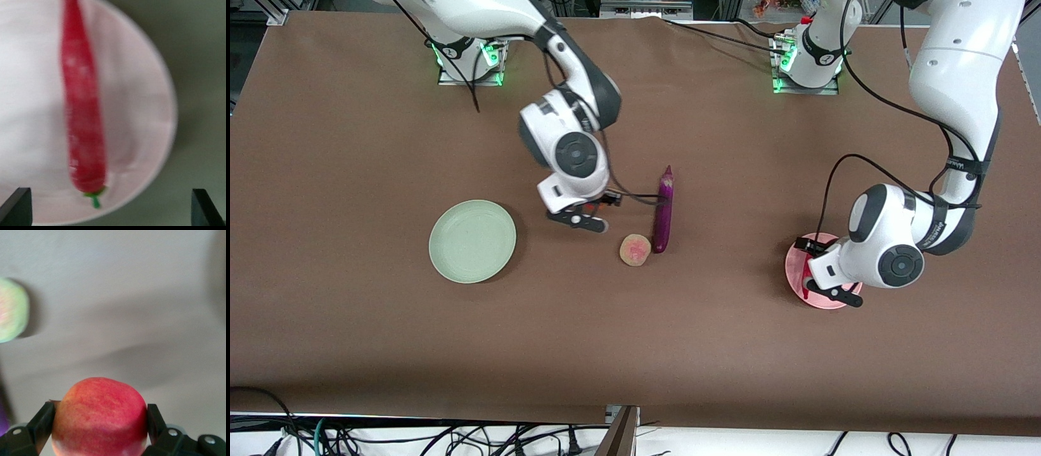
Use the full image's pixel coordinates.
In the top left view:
(1) What's the distance between the gripper's fingertips and the red chili seen at [83, 96]? (Unit: centimetres) Format: JSON
Solution: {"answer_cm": 6.5}
